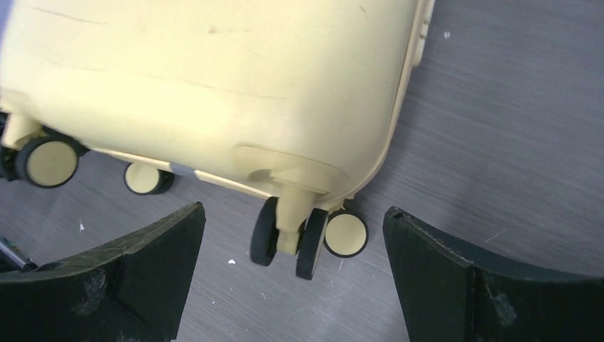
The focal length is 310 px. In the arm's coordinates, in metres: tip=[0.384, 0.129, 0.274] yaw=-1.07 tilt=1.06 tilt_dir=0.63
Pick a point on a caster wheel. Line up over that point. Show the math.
Caster wheel: pixel (347, 231)
Spot straight below the gripper: (318, 217)
Offset right in the picture: about 0.009 m
Offset up in the picture: about -0.012 m
Picture right, in the arm's axes = (cos(yaw), sin(yaw)) = (cos(-1.07), sin(-1.07)) = (0.480, -0.877)
Picture up, in the arm's axes = (-sin(yaw), cos(yaw)) = (0.877, 0.480)
Move = offset right * picture right + offset up * picture up = 0.009 * (0.480, -0.877) + (-0.012) * (0.877, 0.480) = (-0.006, -0.014) m
New position = tip + move = (0.384, 0.129) + (-0.006, -0.014) = (0.378, 0.115) m
Length of the move = sqrt((-0.006)^2 + (-0.014)^2) = 0.015 m
Already lined up (within 0.02 m)? 0.015 < 0.02, so yes
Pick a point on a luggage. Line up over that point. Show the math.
Luggage: pixel (238, 94)
Spot straight below the gripper: (318, 217)
Offset right in the picture: about -0.044 m
Offset up in the picture: about 0.079 m
Picture right, in the arm's axes = (cos(yaw), sin(yaw)) = (cos(-1.07), sin(-1.07)) = (0.480, -0.877)
Picture up, in the arm's axes = (-sin(yaw), cos(yaw)) = (0.877, 0.480)
Move = offset right * picture right + offset up * picture up = -0.044 * (0.480, -0.877) + 0.079 * (0.877, 0.480) = (0.048, 0.077) m
New position = tip + move = (0.384, 0.129) + (0.048, 0.077) = (0.432, 0.206) m
Length of the move = sqrt(0.048^2 + 0.077^2) = 0.091 m
Already lined up (within 0.02 m)? 0.091 >= 0.02, so no
